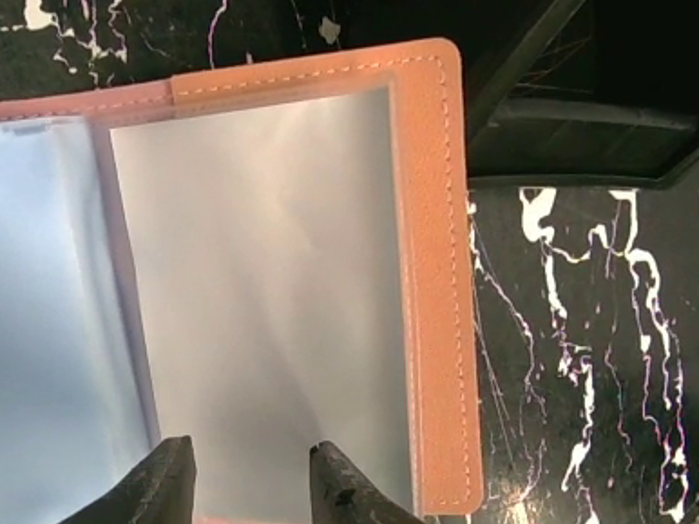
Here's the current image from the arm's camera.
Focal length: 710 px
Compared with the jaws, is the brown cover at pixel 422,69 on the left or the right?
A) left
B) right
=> B
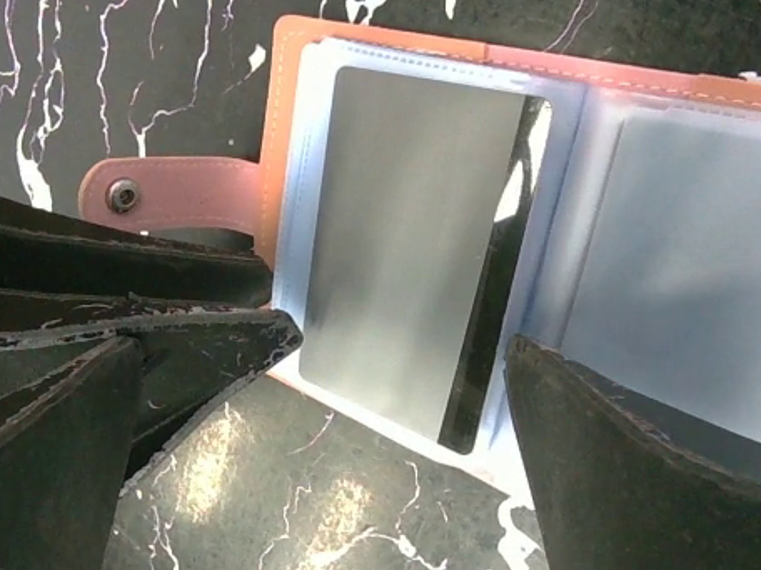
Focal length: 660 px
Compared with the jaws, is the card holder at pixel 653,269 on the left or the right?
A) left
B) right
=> B
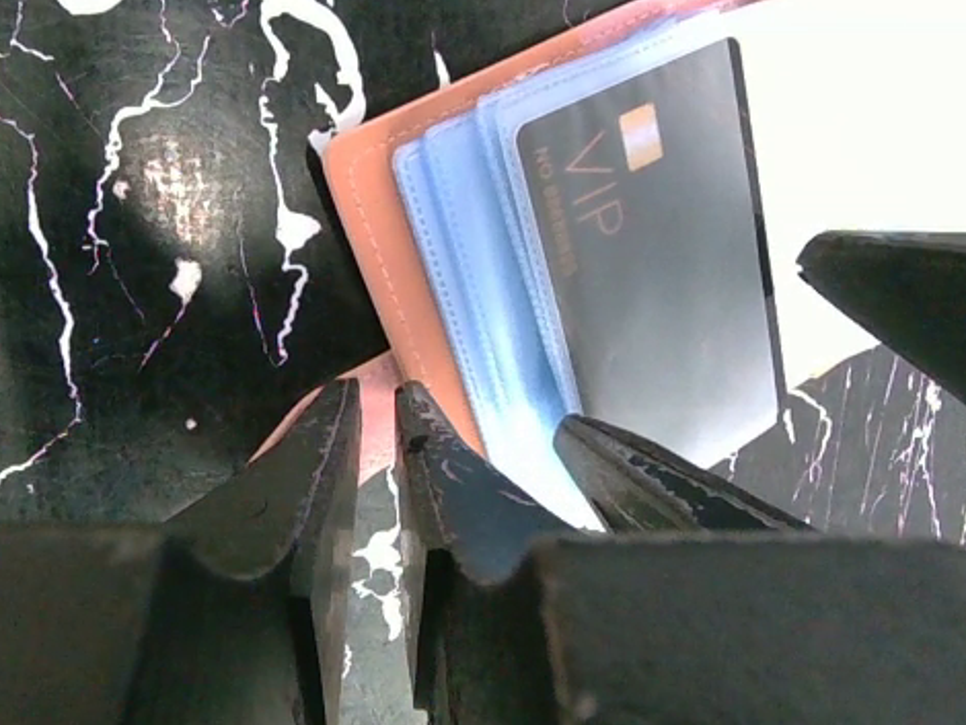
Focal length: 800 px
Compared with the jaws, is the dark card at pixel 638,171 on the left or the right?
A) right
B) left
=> A
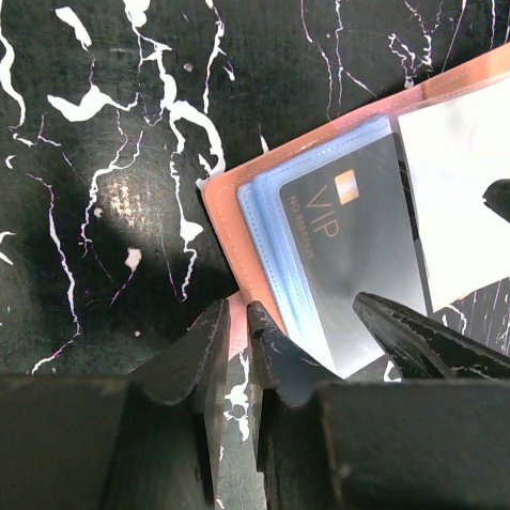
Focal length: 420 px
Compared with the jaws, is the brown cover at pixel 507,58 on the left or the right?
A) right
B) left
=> A
